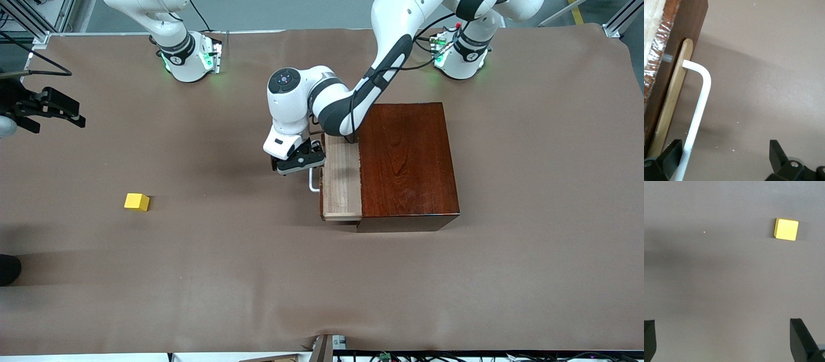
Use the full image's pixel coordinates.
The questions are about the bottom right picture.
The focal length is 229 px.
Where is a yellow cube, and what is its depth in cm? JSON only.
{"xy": [786, 228], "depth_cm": 57.3}
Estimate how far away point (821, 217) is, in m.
0.609
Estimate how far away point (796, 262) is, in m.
0.634
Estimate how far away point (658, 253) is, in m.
0.649
